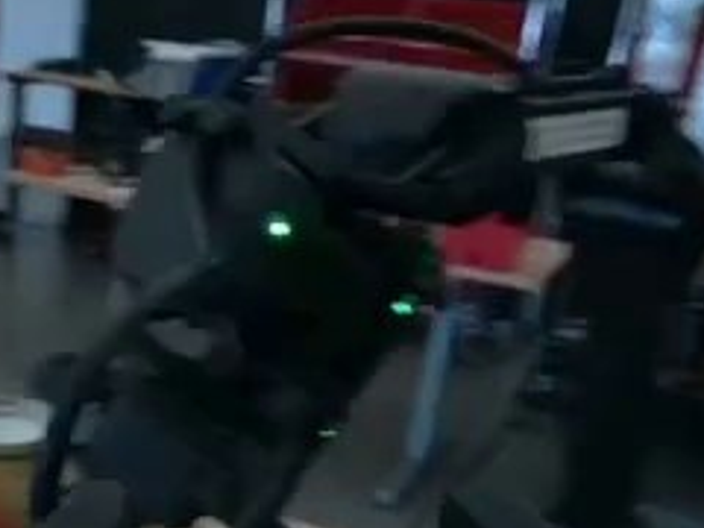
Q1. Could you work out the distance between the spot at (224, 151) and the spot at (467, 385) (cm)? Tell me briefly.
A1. Going straight from the spot at (224, 151) to the spot at (467, 385) covers 391.7 cm.

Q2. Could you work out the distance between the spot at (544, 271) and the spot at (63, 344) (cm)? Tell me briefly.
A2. Going straight from the spot at (544, 271) to the spot at (63, 344) covers 225.3 cm.

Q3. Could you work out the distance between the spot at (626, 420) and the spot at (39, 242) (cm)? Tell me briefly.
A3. Going straight from the spot at (626, 420) to the spot at (39, 242) covers 547.2 cm.

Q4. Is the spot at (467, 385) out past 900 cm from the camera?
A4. No.

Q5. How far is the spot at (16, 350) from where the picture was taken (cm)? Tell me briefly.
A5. The camera sees the spot at (16, 350) at a depth of 387.6 cm.

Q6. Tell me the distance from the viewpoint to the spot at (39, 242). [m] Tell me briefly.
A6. From where the picture was taken, the spot at (39, 242) is about 5.682 m away.

